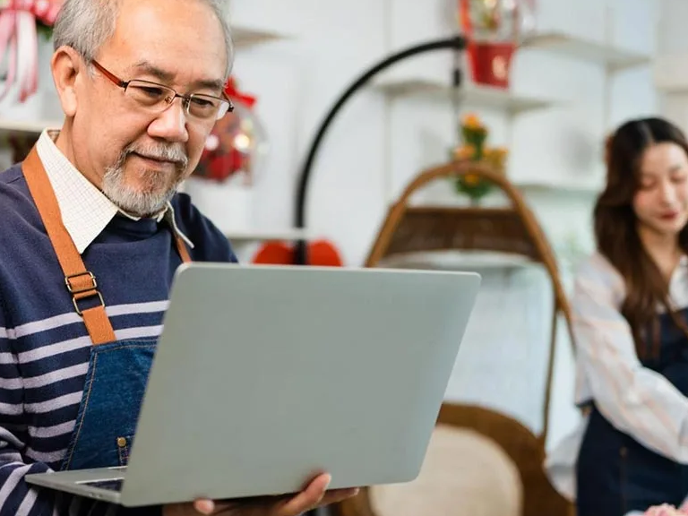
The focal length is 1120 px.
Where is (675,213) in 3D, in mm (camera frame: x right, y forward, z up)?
(808, 2749, 108)

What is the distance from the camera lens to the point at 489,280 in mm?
3910

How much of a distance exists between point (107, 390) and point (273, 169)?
80.8 inches

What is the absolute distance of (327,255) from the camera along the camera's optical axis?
3.33 metres

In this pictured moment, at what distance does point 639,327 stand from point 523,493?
1042 mm

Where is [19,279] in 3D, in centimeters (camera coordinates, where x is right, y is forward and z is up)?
(-37, 128, -2)

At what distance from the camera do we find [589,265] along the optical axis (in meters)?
2.83

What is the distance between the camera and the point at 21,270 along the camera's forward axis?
4.24 ft

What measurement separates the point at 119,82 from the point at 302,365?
45 cm

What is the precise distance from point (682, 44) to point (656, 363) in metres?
2.56

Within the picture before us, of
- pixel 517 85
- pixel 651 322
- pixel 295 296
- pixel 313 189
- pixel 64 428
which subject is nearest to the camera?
pixel 295 296

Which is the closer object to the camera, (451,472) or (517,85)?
(451,472)

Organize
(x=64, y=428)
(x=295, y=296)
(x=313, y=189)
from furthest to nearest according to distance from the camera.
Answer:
(x=313, y=189) → (x=64, y=428) → (x=295, y=296)

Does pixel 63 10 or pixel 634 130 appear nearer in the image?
pixel 63 10

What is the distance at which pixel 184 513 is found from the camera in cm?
109

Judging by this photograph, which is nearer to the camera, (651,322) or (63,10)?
(63,10)

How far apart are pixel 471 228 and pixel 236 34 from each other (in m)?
1.15

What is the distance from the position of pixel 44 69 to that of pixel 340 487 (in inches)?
67.0

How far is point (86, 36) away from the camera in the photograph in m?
1.35

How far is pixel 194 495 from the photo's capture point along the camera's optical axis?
1055 millimetres

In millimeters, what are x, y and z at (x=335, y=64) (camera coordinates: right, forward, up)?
(-27, 3513, 609)

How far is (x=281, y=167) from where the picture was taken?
3.35 meters

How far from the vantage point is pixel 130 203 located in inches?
54.1
